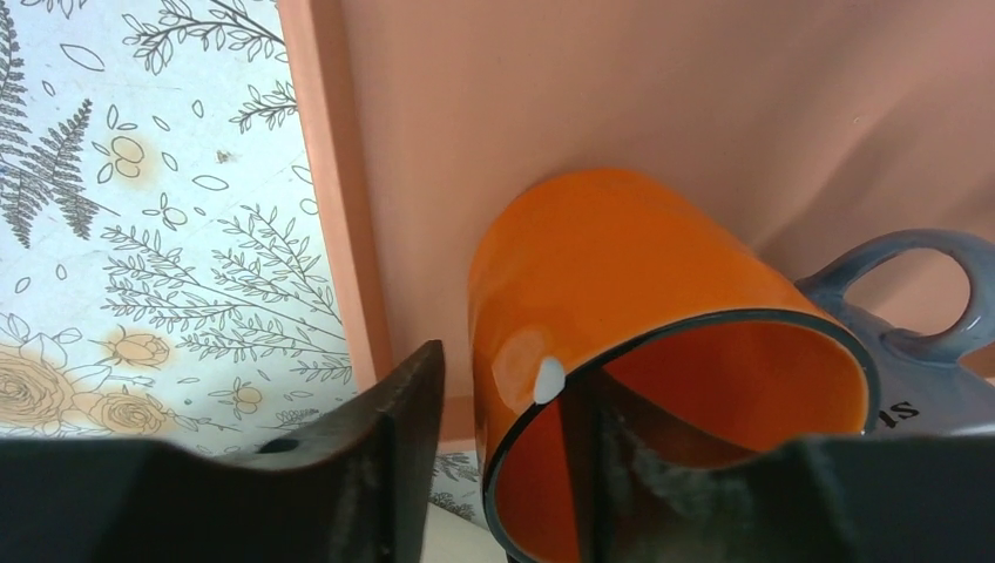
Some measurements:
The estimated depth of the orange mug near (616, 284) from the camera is 0.10 meters.
